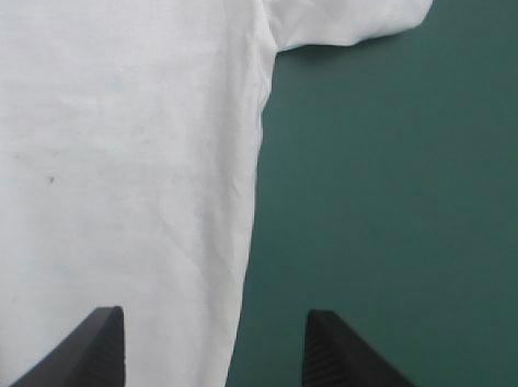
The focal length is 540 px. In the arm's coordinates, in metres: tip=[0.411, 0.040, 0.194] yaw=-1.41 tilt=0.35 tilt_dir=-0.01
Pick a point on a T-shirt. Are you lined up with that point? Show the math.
T-shirt: pixel (60, 118)
Spot straight below the gripper: (195, 275)
Offset right in the image ≈ -0.058 m
Offset up in the image ≈ 0.064 m
Image right, in the arm's axes = (cos(yaw), sin(yaw)) = (cos(-1.41), sin(-1.41)) = (0.160, -0.987)
Image up, in the arm's axes = (-sin(yaw), cos(yaw)) = (0.987, 0.160)
Move = offset right * image right + offset up * image up = -0.058 * (0.160, -0.987) + 0.064 * (0.987, 0.160) = (0.054, 0.067) m
Target = tip + move = (0.411, 0.040) + (0.054, 0.067) = (0.465, 0.107) m
Length of the move = sqrt(0.054^2 + 0.067^2) = 0.086 m
Lined up (within 0.02 m)? 0.086 >= 0.02, so no
